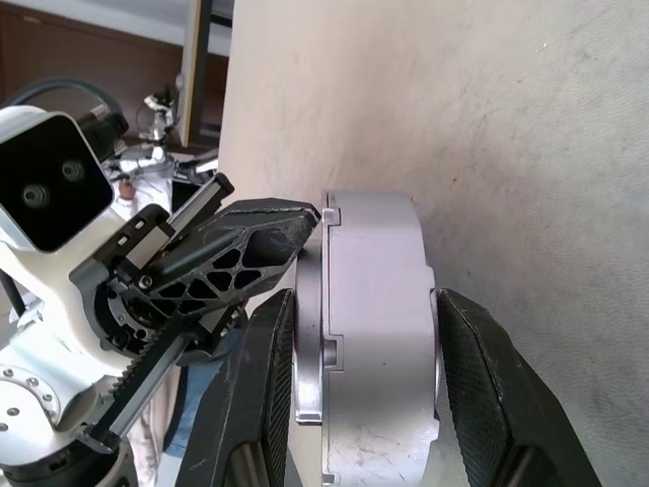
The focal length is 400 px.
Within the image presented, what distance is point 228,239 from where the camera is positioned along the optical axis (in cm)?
11.5

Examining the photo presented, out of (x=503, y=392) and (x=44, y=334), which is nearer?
(x=503, y=392)

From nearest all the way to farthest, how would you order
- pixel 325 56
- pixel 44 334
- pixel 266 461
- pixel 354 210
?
pixel 266 461
pixel 354 210
pixel 44 334
pixel 325 56

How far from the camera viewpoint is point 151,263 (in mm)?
139

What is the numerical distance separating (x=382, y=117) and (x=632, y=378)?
148 mm

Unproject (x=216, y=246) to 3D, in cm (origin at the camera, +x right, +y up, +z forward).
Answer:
(-3.1, -0.1, 11.9)

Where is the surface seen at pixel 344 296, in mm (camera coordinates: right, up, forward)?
(5, -12, 87)

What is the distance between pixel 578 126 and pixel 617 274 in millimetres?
38

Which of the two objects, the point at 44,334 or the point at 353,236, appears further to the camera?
the point at 44,334

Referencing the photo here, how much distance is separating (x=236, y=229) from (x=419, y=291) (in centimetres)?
5.5

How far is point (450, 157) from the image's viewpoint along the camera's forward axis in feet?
0.472

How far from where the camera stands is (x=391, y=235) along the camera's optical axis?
0.095m

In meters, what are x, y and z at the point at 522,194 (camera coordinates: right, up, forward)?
(0.058, 0.014, 0.112)

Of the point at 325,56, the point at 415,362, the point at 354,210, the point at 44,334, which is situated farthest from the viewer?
the point at 325,56

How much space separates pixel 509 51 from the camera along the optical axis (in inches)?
4.80

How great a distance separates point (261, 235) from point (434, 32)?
11.4cm

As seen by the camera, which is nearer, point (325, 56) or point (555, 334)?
point (555, 334)

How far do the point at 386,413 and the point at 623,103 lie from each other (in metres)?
0.087

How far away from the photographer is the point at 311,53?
0.967 feet

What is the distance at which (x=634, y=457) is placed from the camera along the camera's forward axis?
0.080 m

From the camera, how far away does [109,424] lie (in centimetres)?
12.2

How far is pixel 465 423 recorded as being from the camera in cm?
7.6
